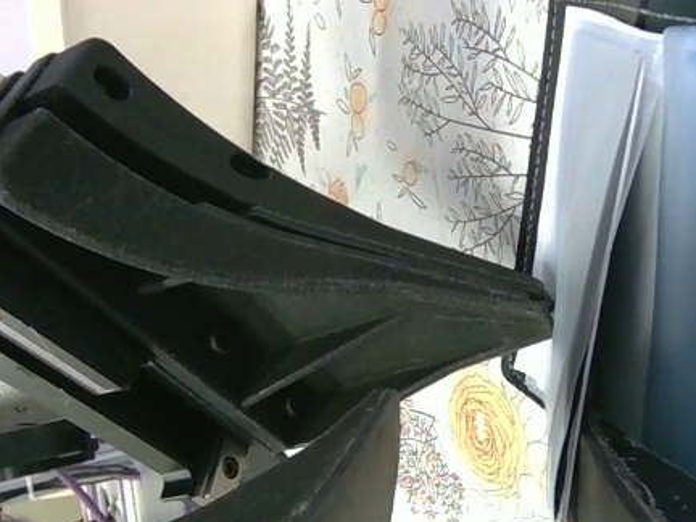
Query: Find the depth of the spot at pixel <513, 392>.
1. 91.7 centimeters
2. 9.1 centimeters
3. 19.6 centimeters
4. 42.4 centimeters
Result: 3. 19.6 centimeters
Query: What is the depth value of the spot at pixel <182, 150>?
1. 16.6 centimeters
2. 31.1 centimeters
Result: 1. 16.6 centimeters
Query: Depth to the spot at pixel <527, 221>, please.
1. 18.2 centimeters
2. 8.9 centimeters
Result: 1. 18.2 centimeters
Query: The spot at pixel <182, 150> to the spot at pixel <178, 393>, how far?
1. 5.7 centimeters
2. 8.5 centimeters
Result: 1. 5.7 centimeters
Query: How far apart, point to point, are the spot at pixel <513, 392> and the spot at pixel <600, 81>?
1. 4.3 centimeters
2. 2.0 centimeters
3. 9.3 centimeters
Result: 3. 9.3 centimeters
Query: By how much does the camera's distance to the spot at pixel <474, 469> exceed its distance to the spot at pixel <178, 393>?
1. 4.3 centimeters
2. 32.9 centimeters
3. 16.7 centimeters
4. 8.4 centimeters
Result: 1. 4.3 centimeters
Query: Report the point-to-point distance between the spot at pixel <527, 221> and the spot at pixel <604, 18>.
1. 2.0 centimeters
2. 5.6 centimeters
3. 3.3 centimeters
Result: 2. 5.6 centimeters
